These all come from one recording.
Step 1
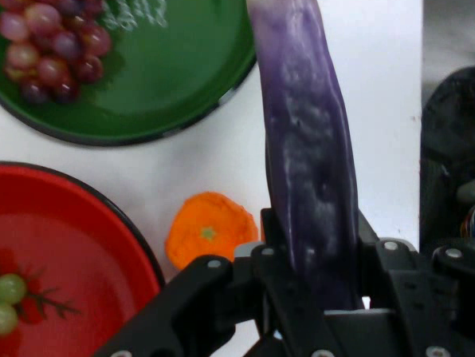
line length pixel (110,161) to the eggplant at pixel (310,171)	21.9 cm
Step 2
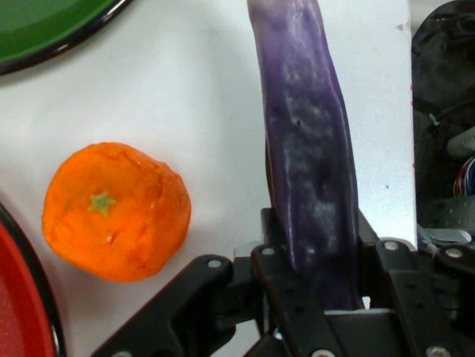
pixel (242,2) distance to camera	24.8 cm
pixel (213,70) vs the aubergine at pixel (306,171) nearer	the aubergine at pixel (306,171)
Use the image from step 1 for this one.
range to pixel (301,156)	16.2 cm
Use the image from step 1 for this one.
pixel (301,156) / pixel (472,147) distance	66.4 cm
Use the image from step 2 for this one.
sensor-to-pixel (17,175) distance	23.9 cm
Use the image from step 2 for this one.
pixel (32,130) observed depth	24.1 cm
